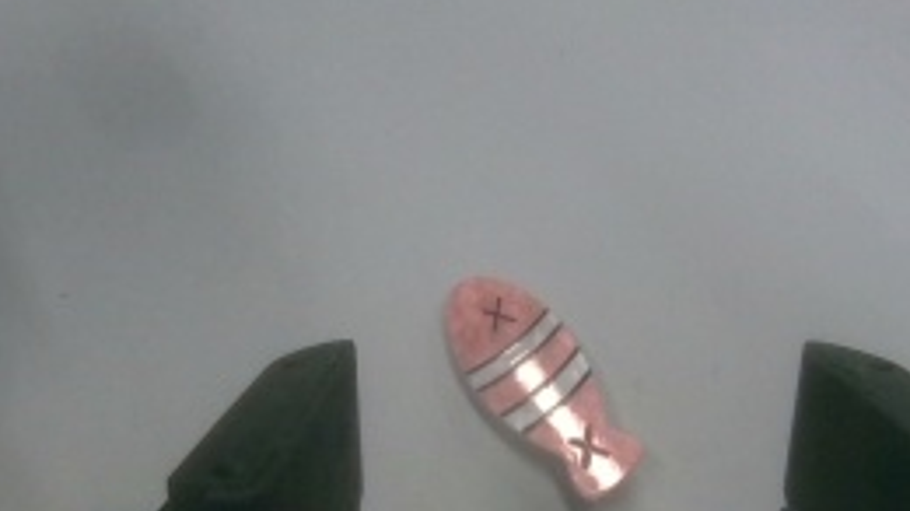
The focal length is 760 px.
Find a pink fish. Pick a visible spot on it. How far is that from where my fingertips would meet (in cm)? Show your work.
Where the fingertips would meet: pixel (570, 386), depth ≈ 11.2 cm
Pink fish: pixel (523, 369), depth ≈ 16.3 cm
Ahead = object depth − fingertip depth = 16.3 − 11.2 = 5.1 cm
Right of the fingertips ≈ -0.6 cm
Down from the fingertips ≈ -0.1 cm
Total distance = √(ahead² + right² + down²) = √(5.1² + (-0.6)² + (-0.1)²) = 5.1 cm
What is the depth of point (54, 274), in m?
0.177
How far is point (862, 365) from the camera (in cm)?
9.1
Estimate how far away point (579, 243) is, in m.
0.184
